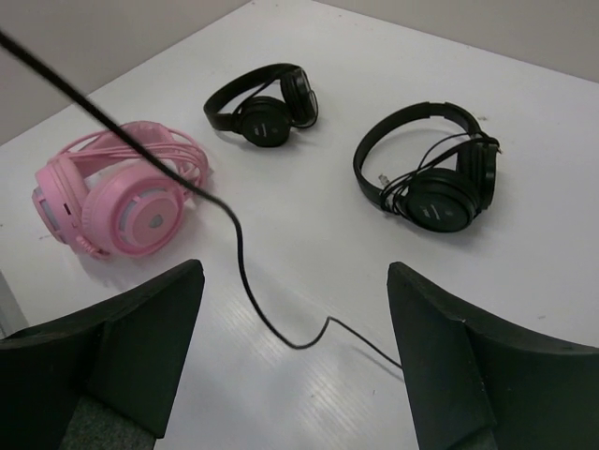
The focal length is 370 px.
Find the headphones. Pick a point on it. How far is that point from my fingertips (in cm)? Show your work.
Where the fingertips would meet: at (293, 269), depth: about 14.9 cm
Headphones: at (265, 119), depth: about 45.5 cm
Forward = object depth - fingertip depth = 45.5 - 14.9 = 30.6 cm
Right of the fingertips: about -4.7 cm
Down from the fingertips: about -14.6 cm
Distance = sqrt(forward^2 + right^2 + down^2) = sqrt(30.6^2 + (-4.7)^2 + (-14.6)^2) = 34.2 cm
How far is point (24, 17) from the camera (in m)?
0.54
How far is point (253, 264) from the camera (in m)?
0.39
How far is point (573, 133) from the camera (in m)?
0.43
